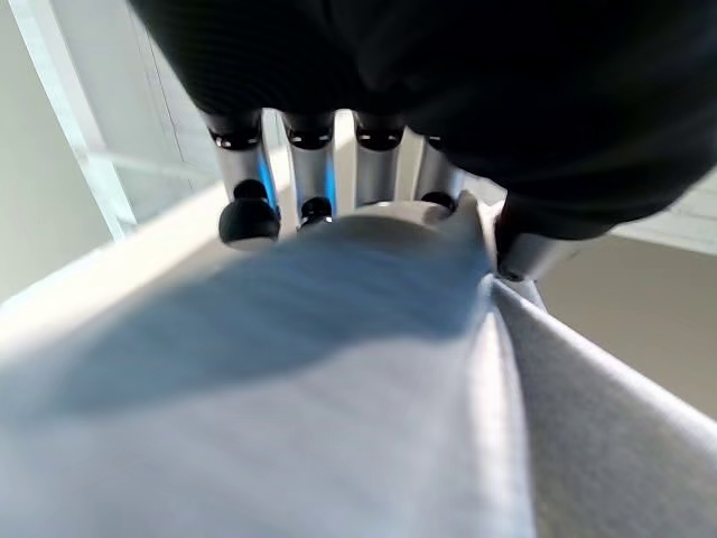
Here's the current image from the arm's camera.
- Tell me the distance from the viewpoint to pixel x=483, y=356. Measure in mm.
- 83 millimetres from the camera.
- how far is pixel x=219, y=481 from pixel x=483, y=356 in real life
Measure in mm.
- Straight line: 62 millimetres.
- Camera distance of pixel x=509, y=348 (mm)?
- Somewhere near 85 millimetres.
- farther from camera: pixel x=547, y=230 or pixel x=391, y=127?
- That would be pixel x=391, y=127.
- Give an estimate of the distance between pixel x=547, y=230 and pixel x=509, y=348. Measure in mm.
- 31 millimetres or so.
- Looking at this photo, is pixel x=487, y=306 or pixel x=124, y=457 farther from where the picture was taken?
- Pixel x=487, y=306 lies farther out.
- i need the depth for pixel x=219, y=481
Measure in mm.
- Estimated at 69 millimetres.
